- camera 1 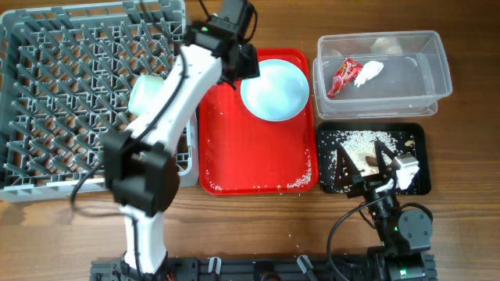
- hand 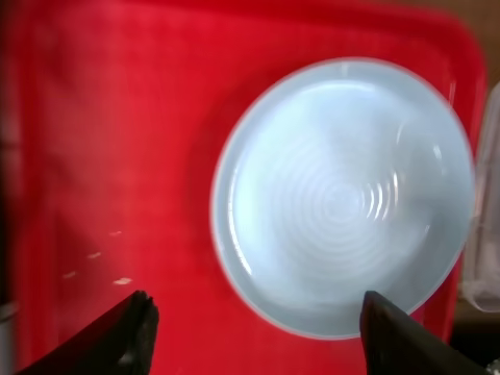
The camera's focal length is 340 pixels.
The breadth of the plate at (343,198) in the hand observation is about 18.4 cm.
